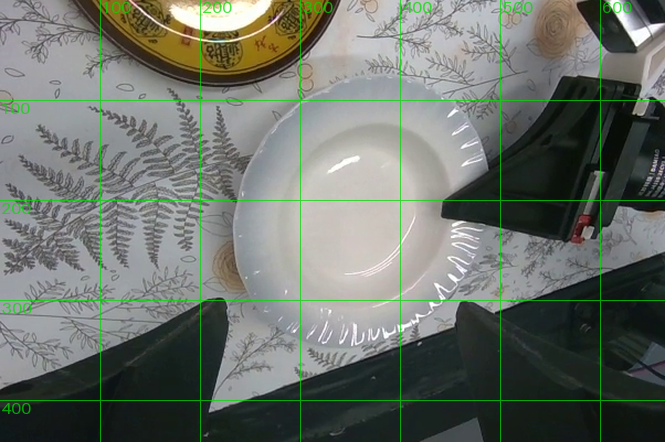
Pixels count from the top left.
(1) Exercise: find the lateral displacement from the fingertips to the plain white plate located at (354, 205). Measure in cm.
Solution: Right by 0.7 centimetres.
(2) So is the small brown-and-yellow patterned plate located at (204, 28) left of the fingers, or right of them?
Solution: Left.
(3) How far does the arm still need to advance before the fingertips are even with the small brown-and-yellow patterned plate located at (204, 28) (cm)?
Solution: 16.8 centimetres.
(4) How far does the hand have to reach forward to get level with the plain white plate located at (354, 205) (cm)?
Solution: 14.2 centimetres.
